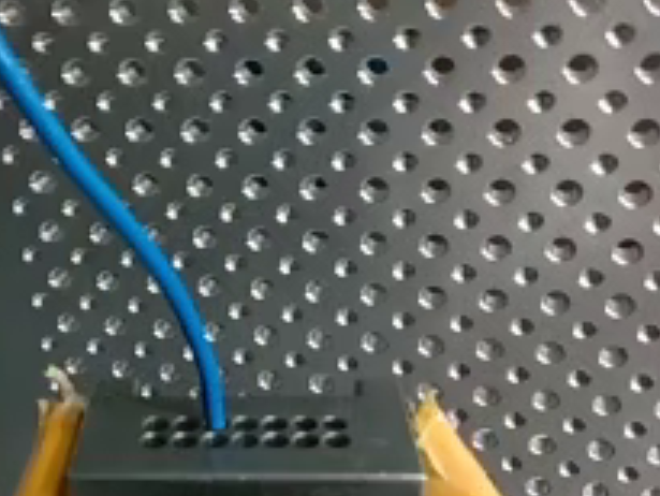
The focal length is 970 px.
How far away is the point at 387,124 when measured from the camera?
31.6 centimetres

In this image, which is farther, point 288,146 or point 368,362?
point 368,362

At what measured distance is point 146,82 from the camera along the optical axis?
32.1 cm

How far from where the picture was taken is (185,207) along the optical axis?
34.5 centimetres

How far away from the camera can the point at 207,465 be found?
0.112 m

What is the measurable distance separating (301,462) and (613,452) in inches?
10.78

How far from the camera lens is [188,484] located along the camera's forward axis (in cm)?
11.0

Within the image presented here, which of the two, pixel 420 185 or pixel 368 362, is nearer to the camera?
pixel 420 185

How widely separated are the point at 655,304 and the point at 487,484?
0.227m

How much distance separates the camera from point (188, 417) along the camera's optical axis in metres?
0.122

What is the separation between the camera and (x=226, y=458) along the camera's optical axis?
114 mm

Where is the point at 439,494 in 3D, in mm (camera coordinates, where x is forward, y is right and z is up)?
(117, 13, -30)

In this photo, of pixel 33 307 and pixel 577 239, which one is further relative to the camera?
pixel 33 307

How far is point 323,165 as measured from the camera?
32.6 cm

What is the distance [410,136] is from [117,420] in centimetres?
21.1

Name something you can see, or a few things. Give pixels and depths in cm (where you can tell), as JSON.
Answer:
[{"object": "blue cable", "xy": [62, 143]}, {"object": "black connector", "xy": [246, 458], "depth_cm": 11.4}]

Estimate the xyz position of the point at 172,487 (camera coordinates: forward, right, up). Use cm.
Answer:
(11.0, -1.8, -2.8)

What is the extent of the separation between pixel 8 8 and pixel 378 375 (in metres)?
0.183
